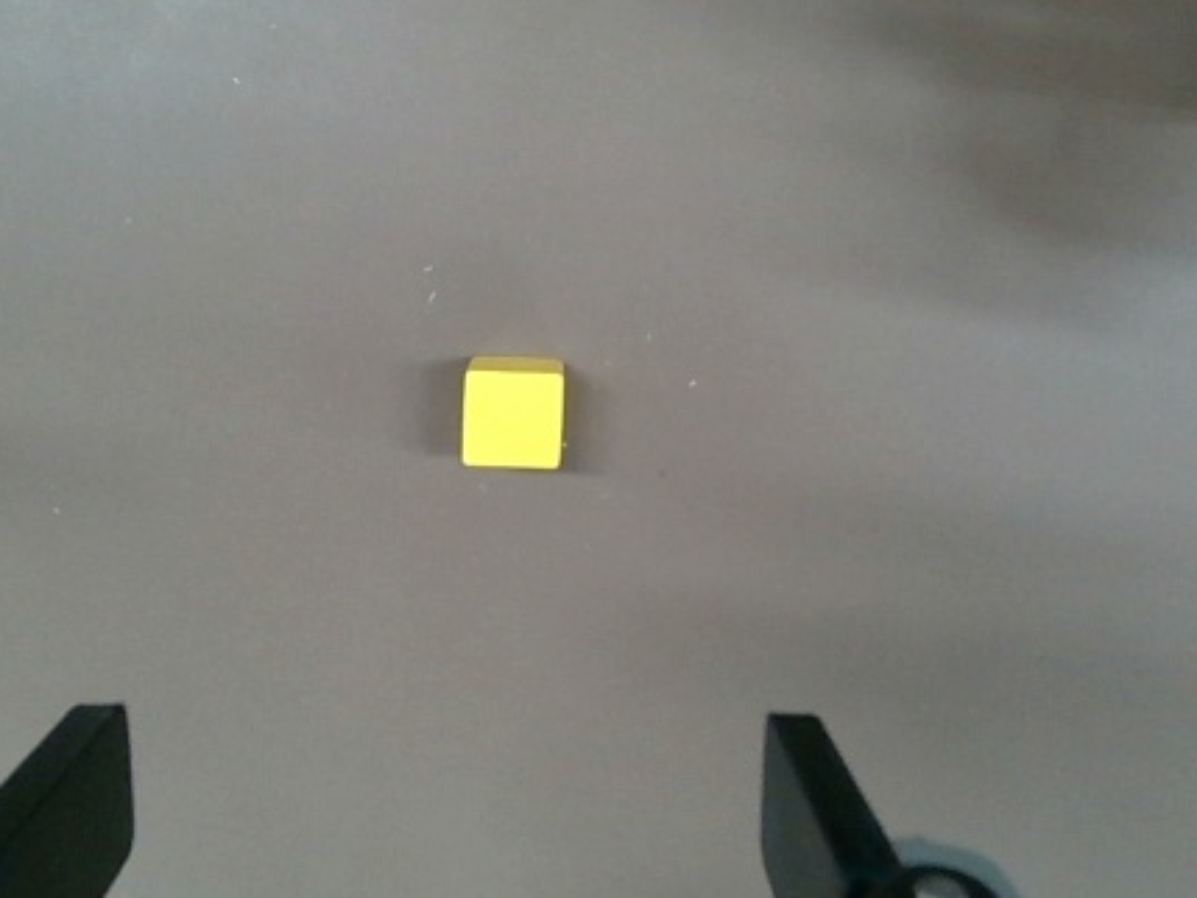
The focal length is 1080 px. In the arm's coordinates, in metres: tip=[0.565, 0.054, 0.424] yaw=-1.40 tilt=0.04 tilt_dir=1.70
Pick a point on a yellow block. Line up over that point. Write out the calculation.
Yellow block: pixel (512, 428)
Spot straight below the gripper: (528, 381)
Error right in the image ≈ -0.008 m
Error up in the image ≈ -0.023 m
Image right, in the arm's axes = (cos(yaw), sin(yaw)) = (cos(-1.40), sin(-1.40)) = (0.170, -0.985)
Image up, in the arm's axes = (-sin(yaw), cos(yaw)) = (0.985, 0.170)
Move = error right * image right + error up * image up = -0.008 * (0.170, -0.985) + (-0.023) * (0.985, 0.170) = (-0.024, 0.004) m
Target = tip + move = (0.565, 0.054) + (-0.024, 0.004) = (0.541, 0.058) m
Distance to move = sqrt((-0.024)^2 + 0.004^2) = 0.024 m
Already lined up (within 0.02 m)? 0.024 >= 0.02, so no
